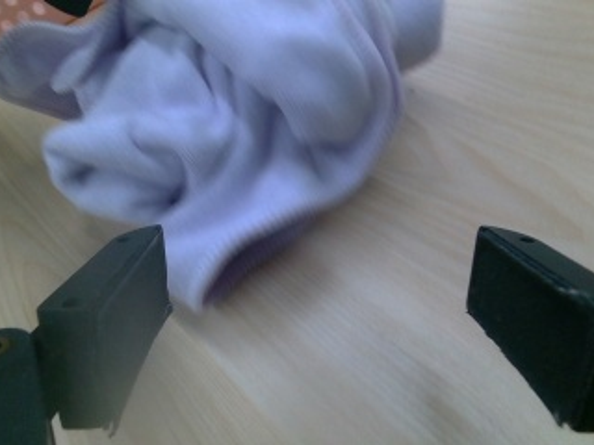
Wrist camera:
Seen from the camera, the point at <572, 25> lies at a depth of 24 cm.
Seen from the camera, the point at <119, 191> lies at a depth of 17 cm.
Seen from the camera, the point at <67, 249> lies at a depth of 20 cm.
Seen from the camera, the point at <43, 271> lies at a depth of 19 cm.
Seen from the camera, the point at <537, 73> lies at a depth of 22 cm.
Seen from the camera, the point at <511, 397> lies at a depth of 13 cm.
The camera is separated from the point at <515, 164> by 19 cm.
